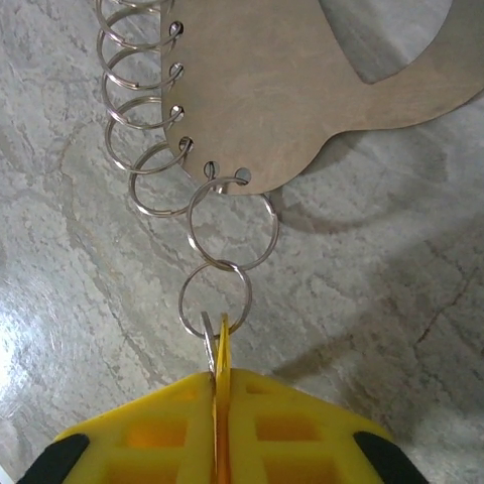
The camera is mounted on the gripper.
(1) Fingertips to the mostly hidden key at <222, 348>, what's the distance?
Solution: 1.4 cm away.
